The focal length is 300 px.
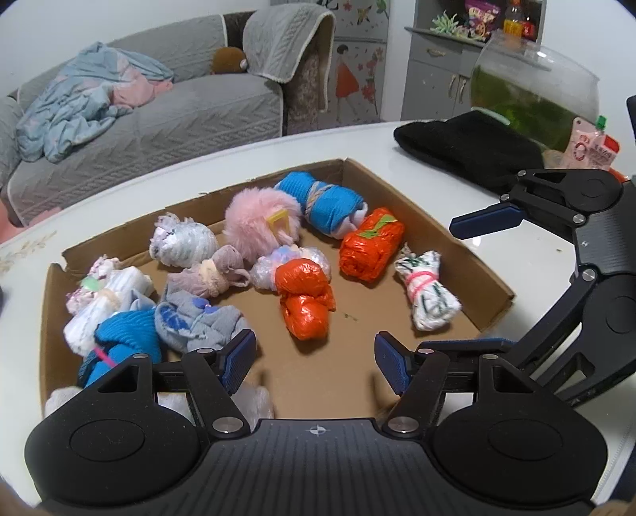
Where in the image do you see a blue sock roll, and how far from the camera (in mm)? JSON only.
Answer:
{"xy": [326, 205], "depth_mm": 255}

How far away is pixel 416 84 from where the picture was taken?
50.41 inches

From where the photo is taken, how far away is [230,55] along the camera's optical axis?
1.144 m

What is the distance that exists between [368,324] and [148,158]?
1.045 metres

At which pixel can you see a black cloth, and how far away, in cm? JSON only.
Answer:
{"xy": [465, 149], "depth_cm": 36.5}

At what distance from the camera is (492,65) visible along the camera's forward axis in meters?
0.398

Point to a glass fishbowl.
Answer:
[533, 95]

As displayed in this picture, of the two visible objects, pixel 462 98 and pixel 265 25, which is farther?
pixel 462 98

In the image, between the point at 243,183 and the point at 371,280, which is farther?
the point at 243,183

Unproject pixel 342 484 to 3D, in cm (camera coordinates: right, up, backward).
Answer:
(0.4, -3.6, -4.0)

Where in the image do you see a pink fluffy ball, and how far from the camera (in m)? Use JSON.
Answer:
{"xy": [260, 226], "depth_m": 0.221}

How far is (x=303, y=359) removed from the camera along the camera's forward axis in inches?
7.88

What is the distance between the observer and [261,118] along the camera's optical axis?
1.048 metres

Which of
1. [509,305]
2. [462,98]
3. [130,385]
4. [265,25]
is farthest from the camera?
[462,98]

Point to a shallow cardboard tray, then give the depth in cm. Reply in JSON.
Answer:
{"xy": [464, 281], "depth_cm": 21.5}

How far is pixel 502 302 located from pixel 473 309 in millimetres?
31

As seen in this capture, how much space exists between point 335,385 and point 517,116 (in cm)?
57.7

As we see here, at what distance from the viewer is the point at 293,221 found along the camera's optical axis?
0.241m

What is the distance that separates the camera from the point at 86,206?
0.333 meters

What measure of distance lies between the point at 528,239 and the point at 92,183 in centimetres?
123.3

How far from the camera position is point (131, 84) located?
928mm

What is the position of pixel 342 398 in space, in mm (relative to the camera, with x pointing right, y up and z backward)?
(17, -84, -181)
